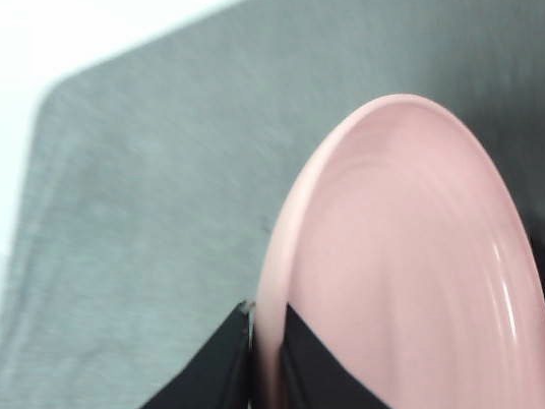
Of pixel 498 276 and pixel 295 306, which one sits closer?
pixel 295 306

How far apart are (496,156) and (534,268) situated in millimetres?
135

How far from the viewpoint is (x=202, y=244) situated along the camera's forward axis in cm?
44.7

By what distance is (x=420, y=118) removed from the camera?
0.195 metres

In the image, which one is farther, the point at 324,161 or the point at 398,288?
the point at 398,288

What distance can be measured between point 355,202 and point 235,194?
277mm

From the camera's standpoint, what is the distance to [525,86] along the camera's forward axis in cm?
36.3

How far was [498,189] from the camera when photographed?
234 mm

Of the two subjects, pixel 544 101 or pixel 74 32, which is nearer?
pixel 544 101

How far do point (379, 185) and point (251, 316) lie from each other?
0.104m

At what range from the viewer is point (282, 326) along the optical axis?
104 millimetres

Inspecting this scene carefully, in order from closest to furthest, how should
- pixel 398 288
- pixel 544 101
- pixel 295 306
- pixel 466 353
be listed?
pixel 295 306 → pixel 398 288 → pixel 466 353 → pixel 544 101

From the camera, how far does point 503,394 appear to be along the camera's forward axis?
0.739 feet

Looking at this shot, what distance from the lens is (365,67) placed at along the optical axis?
44.0 centimetres

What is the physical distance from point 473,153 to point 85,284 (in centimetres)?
42.2

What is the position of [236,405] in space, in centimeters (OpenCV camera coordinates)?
(-0.7, 3.9, 9.1)

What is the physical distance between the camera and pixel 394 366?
0.184m

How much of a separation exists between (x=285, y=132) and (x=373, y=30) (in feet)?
0.427

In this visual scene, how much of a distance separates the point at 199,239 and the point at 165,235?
0.147 feet

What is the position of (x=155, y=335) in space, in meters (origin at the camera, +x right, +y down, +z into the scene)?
(-0.110, 0.123, 0.433)

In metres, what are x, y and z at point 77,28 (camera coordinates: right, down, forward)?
(-0.249, -0.225, 0.591)

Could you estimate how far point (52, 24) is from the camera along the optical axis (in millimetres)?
582

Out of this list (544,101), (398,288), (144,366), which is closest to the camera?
(398,288)
